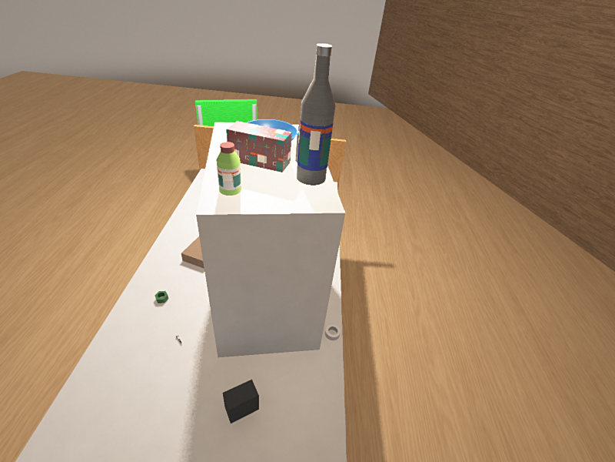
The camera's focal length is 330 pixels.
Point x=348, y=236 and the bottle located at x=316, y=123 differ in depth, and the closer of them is the bottle located at x=316, y=123.
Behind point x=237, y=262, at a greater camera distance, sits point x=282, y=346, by 0.248 m.
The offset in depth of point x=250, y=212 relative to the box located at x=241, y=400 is -0.139 m.
